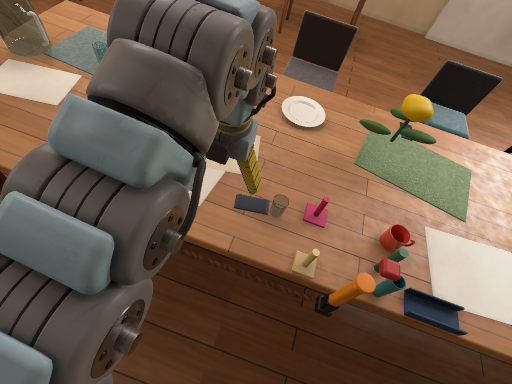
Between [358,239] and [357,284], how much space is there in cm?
49.3

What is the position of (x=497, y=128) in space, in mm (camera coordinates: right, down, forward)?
(2823, -742, 3246)

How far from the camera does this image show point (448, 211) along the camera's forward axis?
1.368 metres

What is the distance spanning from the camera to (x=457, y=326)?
1.059 metres

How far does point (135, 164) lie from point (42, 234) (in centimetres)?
6.1

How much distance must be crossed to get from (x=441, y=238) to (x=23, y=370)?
4.917 ft

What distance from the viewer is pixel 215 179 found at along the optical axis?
1247mm

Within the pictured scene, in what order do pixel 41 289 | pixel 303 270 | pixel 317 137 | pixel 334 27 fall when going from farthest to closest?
pixel 334 27
pixel 317 137
pixel 303 270
pixel 41 289

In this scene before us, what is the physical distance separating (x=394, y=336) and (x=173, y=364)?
135.5 centimetres

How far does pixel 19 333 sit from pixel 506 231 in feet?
6.016

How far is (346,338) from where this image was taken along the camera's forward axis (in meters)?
1.715

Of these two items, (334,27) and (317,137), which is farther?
(334,27)

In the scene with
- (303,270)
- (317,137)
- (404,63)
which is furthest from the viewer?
(404,63)

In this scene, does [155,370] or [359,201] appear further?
[155,370]

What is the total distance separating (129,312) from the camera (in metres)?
0.176

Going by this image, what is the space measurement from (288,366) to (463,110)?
2415 mm

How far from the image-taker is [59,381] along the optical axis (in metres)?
0.142

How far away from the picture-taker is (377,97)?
318.7cm

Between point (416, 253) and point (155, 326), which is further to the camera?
point (155, 326)

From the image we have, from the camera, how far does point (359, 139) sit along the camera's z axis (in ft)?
5.123

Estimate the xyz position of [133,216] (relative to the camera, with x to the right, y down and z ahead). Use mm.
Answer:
(-69, 14, 156)

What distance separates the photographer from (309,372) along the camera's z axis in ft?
5.195

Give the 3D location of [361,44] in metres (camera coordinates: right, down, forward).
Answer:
(1.450, -2.027, 3.816)
